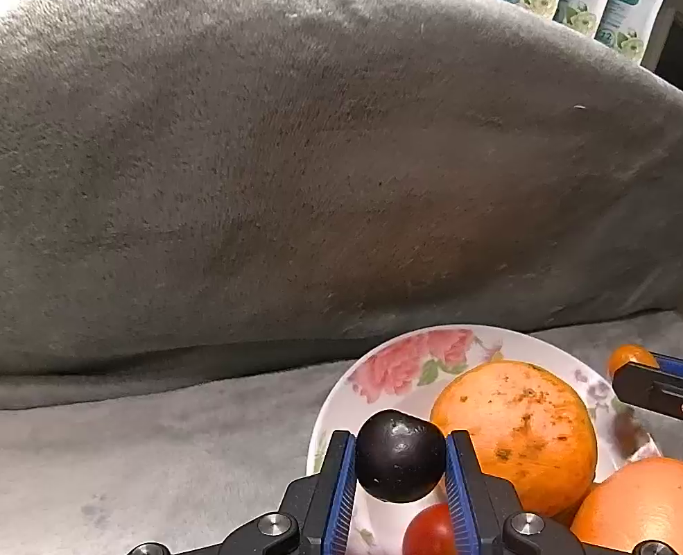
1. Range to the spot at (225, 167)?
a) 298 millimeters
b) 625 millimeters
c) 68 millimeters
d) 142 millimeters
d)
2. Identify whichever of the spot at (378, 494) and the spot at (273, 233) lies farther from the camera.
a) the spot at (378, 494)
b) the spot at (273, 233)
b)
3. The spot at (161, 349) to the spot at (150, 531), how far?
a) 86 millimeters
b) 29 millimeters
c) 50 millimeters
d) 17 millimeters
a)
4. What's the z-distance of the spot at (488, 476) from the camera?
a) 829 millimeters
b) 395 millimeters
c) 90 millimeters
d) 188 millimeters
c)
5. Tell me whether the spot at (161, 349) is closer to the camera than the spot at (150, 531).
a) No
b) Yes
a)
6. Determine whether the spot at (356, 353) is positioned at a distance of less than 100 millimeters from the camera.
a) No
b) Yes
a)
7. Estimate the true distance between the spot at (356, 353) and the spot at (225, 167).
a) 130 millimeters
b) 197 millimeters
a)
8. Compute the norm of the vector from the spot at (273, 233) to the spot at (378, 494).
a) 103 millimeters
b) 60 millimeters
a)
